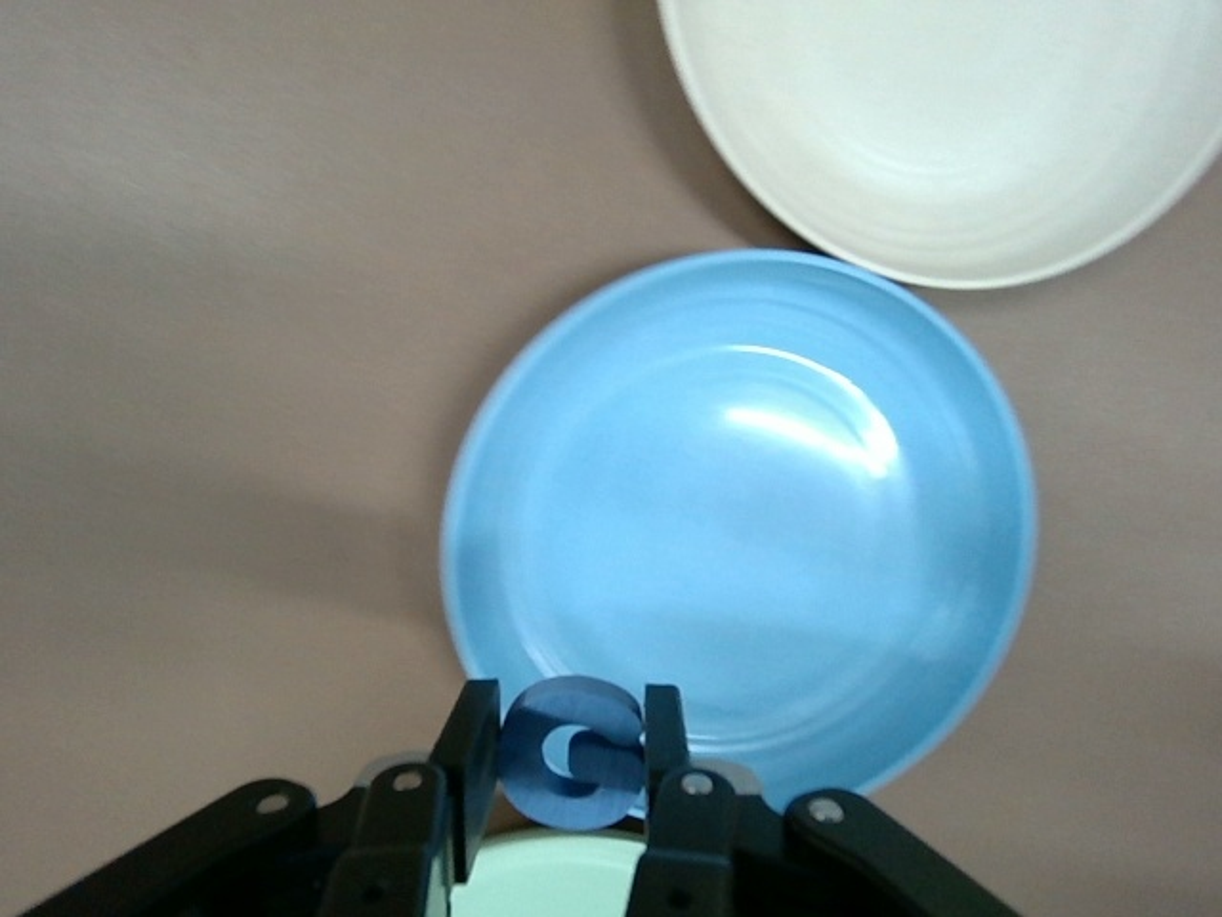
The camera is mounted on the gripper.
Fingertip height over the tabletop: 10.4 centimeters.
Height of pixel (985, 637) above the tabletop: 2.6 centimeters.
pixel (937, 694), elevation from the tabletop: 2.3 centimeters.
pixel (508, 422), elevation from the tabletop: 1.9 centimeters.
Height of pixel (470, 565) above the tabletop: 2.0 centimeters.
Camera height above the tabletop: 25.5 centimeters.
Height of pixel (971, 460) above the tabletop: 1.8 centimeters.
